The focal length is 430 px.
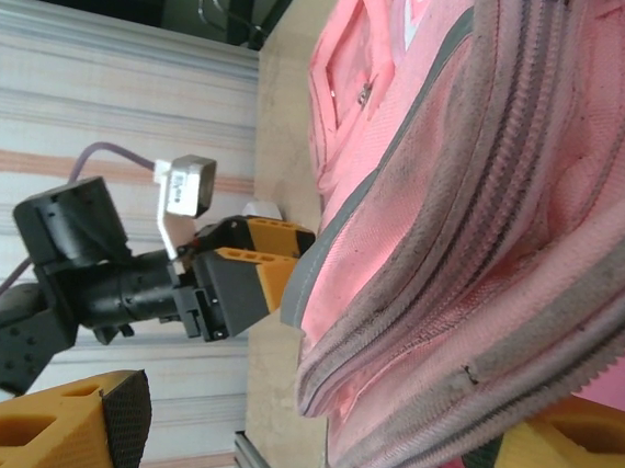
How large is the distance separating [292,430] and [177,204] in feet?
1.260

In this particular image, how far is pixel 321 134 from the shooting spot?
354 mm

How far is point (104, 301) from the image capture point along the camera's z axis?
340mm

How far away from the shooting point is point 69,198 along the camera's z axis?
1.038 feet

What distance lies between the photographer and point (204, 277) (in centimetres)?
29.6

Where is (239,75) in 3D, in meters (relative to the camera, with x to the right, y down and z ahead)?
(-0.144, -0.314, 0.848)

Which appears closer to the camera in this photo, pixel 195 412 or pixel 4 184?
pixel 4 184

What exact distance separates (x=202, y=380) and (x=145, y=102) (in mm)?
522

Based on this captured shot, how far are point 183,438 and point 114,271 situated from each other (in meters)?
0.559

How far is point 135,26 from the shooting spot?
29.71 inches

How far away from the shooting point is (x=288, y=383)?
588 millimetres

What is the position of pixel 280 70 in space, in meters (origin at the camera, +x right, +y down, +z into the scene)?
(-0.053, -0.264, 0.696)

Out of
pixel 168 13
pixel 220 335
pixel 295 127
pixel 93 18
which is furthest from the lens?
pixel 168 13

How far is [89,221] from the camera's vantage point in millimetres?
324

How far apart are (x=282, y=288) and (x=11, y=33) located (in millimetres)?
709

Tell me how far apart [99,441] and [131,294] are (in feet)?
0.937

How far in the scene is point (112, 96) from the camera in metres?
0.748

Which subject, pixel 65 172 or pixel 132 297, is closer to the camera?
pixel 132 297

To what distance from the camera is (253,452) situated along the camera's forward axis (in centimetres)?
71.7

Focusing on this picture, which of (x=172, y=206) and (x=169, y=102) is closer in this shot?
(x=172, y=206)

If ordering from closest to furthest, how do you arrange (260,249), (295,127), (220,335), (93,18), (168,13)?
(220,335)
(260,249)
(295,127)
(93,18)
(168,13)

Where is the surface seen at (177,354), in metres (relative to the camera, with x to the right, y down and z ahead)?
(-0.247, 0.220, 0.778)

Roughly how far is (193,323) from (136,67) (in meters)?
0.630
